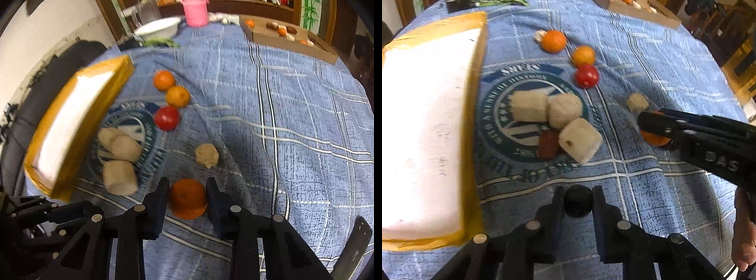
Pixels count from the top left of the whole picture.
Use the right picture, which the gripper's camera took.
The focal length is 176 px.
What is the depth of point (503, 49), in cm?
21.1
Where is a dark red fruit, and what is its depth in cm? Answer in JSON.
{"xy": [547, 144], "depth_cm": 15.5}
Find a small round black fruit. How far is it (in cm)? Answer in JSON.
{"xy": [577, 202], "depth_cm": 11.2}
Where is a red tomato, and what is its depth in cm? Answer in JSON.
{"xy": [586, 77], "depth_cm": 19.1}
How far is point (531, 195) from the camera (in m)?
0.143
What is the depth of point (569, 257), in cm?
12.5
